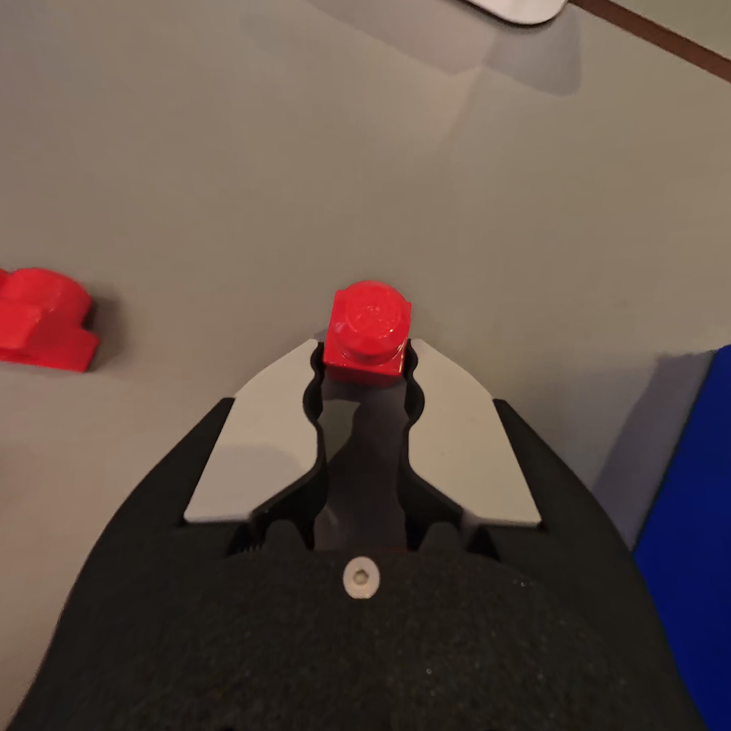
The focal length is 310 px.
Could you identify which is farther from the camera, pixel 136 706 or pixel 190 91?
pixel 190 91

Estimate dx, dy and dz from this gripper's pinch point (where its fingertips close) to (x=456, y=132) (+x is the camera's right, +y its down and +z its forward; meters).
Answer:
(0.056, -0.134, 0.045)

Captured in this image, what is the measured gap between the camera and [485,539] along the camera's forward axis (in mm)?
61

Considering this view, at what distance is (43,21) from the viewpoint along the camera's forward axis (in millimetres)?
187

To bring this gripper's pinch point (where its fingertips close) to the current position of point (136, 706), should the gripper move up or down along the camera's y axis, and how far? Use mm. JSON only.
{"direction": "down", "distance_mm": 51}

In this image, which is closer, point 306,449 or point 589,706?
point 589,706

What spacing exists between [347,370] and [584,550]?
0.09m

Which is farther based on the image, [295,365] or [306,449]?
[295,365]

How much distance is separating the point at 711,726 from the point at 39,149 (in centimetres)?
37.0

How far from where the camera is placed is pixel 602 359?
6.46 inches

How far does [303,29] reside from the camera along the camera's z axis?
198 mm

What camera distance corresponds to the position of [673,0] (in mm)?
221

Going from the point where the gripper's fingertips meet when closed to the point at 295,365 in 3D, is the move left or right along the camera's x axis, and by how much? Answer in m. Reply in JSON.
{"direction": "left", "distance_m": 0.024}

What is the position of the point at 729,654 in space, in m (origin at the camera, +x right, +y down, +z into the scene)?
(0.113, 0.090, 0.095)

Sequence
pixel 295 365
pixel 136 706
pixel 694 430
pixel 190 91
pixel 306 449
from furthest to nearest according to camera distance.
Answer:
pixel 190 91, pixel 694 430, pixel 295 365, pixel 306 449, pixel 136 706

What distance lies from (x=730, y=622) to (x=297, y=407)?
6.12 inches

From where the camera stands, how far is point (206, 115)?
0.18 metres

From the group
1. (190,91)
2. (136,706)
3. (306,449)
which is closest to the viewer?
(136,706)

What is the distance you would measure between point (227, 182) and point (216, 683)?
205mm

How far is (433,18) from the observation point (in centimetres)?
20.6

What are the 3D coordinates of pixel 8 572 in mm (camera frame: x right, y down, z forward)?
(-151, 88, 130)

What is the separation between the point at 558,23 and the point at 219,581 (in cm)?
35.1

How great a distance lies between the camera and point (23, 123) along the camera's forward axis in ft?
0.57

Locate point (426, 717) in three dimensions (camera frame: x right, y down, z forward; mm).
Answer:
(7, 42, 37)

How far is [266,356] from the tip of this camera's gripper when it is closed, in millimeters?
51

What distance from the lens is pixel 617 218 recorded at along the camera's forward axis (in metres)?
0.18

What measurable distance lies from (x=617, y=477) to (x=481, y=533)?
138 millimetres
